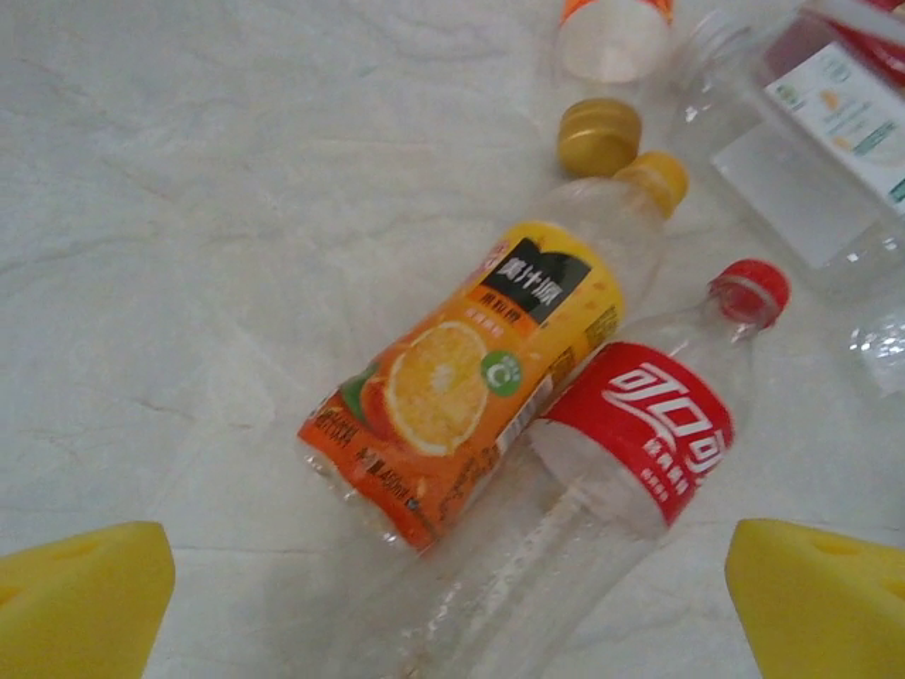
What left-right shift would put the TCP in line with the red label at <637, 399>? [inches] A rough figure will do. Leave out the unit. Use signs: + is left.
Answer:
-3
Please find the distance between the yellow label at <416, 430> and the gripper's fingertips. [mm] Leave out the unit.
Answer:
86
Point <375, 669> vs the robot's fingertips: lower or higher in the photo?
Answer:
lower
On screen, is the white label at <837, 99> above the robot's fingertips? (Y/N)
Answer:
Y
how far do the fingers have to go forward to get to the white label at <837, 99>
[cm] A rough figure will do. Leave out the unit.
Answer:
23
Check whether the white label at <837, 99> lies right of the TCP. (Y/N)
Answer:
Y
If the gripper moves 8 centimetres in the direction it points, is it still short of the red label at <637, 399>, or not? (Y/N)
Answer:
Y
